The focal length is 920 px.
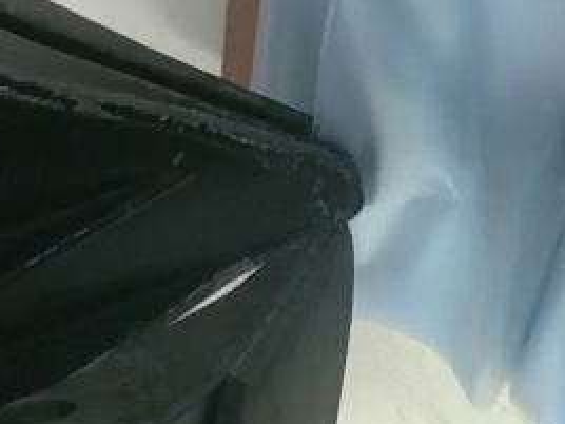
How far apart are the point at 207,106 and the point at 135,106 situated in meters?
0.016

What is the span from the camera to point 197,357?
93 mm

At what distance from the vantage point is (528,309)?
176 mm

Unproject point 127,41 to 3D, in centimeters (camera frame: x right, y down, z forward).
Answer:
(-2.5, -2.9, 15.9)

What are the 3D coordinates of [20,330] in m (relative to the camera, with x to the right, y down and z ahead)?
(-0.040, 0.018, 0.157)

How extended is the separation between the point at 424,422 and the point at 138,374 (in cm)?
15.1

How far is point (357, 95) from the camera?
173mm

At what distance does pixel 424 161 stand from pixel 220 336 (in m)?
0.081

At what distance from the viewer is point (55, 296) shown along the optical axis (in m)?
0.156

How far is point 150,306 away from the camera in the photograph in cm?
16.6

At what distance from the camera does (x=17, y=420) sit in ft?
0.266

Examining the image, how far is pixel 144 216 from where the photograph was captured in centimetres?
15.7

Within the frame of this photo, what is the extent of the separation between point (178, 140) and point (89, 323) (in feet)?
0.114

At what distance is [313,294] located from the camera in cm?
11.5

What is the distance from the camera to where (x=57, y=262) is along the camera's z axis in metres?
0.153

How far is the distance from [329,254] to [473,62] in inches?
1.87

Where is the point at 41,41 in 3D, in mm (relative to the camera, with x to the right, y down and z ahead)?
(-36, -27, 149)
